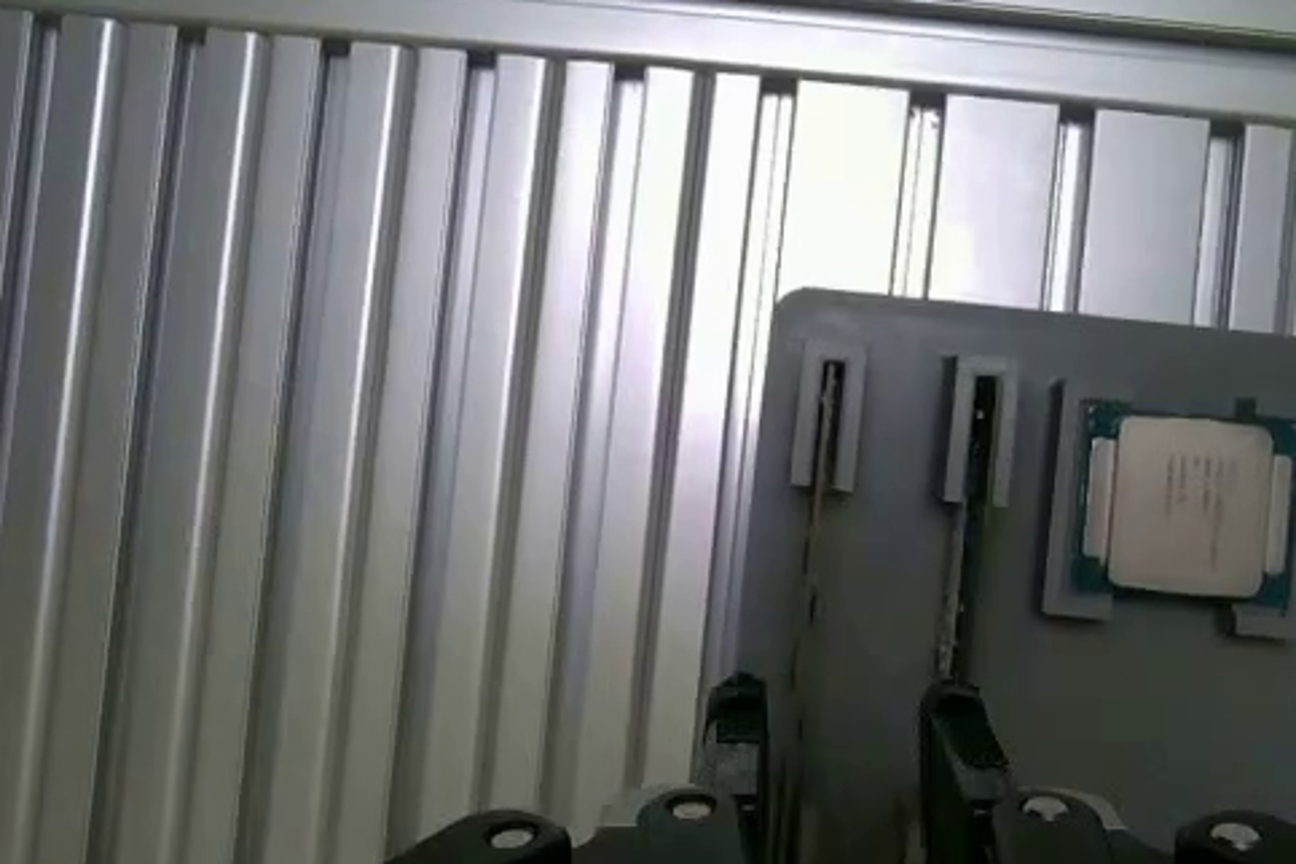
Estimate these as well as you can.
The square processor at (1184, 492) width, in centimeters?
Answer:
About 5 cm
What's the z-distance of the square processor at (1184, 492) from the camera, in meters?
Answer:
About 0.25 m
